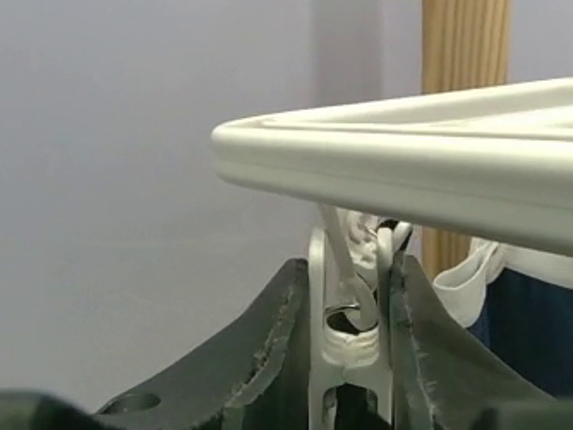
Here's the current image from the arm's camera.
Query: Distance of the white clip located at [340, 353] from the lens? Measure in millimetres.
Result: Maybe 143 millimetres.
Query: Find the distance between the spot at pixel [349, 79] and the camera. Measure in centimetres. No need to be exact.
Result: About 46 centimetres.
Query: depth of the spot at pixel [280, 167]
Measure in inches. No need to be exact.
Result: Its depth is about 5 inches.
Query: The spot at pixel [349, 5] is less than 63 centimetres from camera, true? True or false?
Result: True.
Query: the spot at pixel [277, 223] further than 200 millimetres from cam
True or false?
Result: True.
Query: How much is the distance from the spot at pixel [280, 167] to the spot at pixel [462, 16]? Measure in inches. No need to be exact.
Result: Just about 9 inches.
